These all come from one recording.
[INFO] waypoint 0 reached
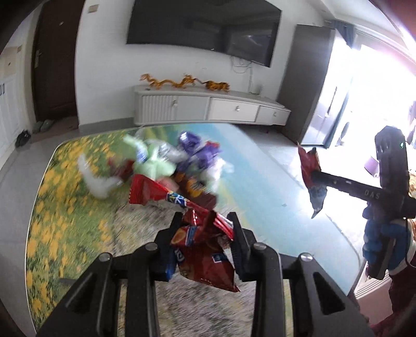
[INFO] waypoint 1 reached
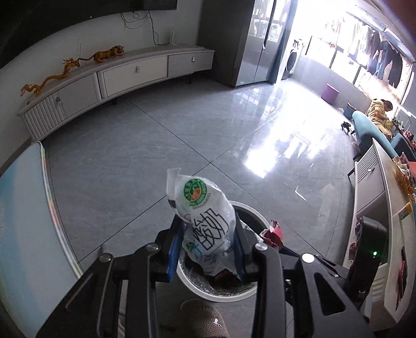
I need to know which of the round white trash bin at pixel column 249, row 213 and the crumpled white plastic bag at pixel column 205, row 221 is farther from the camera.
round white trash bin
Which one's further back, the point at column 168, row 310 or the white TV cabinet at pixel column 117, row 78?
white TV cabinet at pixel column 117, row 78
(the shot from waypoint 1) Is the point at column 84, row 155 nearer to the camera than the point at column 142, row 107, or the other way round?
point at column 84, row 155
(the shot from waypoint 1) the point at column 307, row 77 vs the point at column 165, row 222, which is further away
point at column 307, row 77
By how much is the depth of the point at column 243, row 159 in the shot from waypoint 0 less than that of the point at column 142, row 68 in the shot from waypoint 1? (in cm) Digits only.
58.2
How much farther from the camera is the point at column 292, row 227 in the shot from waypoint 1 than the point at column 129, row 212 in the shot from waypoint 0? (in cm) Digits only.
44.7
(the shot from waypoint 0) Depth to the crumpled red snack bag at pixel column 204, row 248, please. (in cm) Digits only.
8.4
